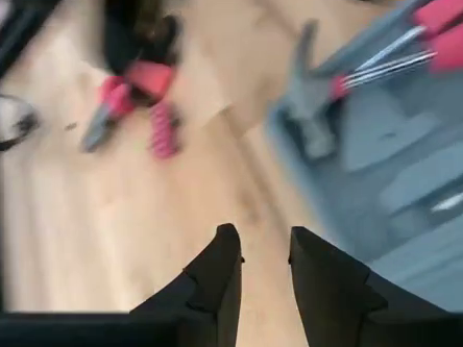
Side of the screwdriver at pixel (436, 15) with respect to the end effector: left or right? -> Right
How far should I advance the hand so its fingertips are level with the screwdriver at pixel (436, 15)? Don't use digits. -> Four inches
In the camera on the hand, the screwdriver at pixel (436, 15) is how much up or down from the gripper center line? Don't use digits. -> Up three inches
